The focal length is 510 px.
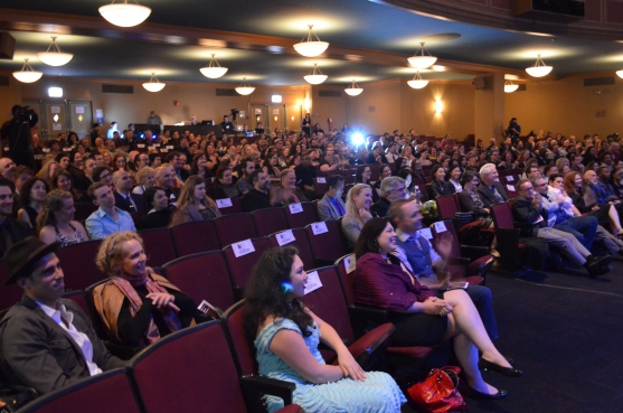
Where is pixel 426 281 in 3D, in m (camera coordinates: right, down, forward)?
(0.69, 0.45, 3.06)

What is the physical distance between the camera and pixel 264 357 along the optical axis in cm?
190

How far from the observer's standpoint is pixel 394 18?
789 cm

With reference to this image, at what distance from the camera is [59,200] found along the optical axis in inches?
128

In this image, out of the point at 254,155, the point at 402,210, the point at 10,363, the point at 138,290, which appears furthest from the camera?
the point at 254,155

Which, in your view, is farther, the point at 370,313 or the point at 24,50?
the point at 24,50

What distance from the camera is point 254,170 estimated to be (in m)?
5.42

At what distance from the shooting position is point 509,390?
2693mm

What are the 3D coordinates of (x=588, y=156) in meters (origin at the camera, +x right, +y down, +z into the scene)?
(5.72, -1.04, 10.43)

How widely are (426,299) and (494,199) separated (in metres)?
3.50

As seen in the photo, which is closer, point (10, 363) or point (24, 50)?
point (10, 363)

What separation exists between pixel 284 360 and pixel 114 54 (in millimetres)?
10453

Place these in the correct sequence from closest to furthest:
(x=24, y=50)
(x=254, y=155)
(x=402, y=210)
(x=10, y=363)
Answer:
1. (x=10, y=363)
2. (x=402, y=210)
3. (x=254, y=155)
4. (x=24, y=50)

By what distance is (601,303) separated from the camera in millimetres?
4060

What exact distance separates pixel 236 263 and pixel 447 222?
6.04 ft

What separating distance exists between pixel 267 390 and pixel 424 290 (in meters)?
1.33

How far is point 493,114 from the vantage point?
14.1 metres

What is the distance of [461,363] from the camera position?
2627 mm

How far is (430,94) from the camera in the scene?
743 inches

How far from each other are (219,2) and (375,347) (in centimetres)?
570

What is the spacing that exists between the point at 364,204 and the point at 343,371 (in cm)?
209

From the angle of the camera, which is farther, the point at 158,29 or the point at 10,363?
the point at 158,29

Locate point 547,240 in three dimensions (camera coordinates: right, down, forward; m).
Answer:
(2.35, 0.33, 5.04)
